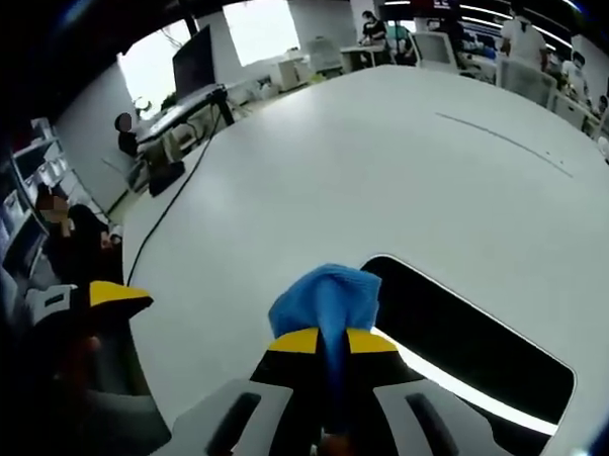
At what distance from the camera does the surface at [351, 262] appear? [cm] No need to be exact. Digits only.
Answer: 16
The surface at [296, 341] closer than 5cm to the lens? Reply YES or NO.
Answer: NO
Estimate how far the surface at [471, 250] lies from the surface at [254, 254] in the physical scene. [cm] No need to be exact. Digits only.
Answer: 19
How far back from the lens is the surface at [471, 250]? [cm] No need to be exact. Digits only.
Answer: 13
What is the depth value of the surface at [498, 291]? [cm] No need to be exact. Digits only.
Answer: 11
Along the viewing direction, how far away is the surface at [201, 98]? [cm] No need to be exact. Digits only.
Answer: 49
